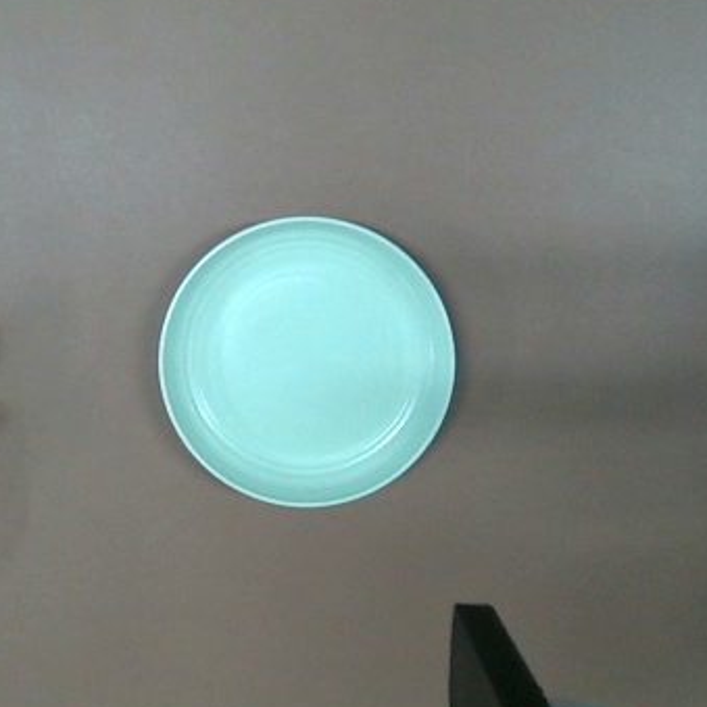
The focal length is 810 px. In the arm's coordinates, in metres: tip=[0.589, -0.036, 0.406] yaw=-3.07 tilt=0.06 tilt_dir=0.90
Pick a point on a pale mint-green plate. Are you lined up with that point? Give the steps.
Pale mint-green plate: pixel (305, 359)
Going straight down, the gripper lands at: (273, 358)
Offset right in the picture ≈ 0.022 m
Offset up in the picture ≈ -0.001 m
Picture right, in the arm's axes = (cos(yaw), sin(yaw)) = (cos(-3.07), sin(-3.07)) = (-0.997, -0.072)
Picture up, in the arm's axes = (-sin(yaw), cos(yaw)) = (0.072, -0.997)
Move = offset right × picture right + offset up × picture up = 0.022 × (-0.997, -0.072) + (-0.001) × (0.072, -0.997) = (-0.022, -0.001) m
Target = tip + move = (0.589, -0.036) + (-0.022, -0.001) = (0.567, -0.037) m
Distance to move = √((-0.022)² + (-0.001)²) = 0.022 m
Lined up (within 0.02 m)? 0.022 ≥ 0.02, so no
